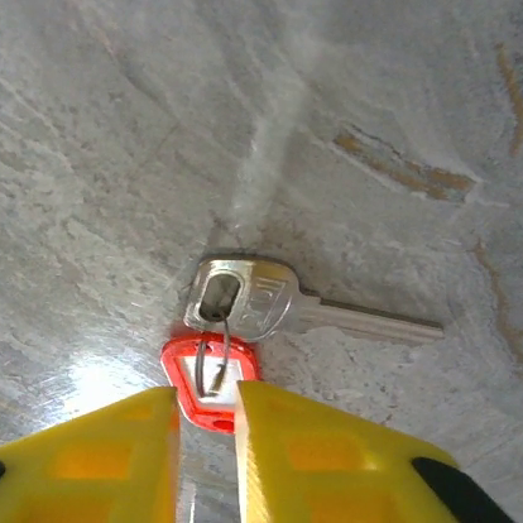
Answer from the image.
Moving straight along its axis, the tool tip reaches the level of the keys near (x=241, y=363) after 2.0 cm.
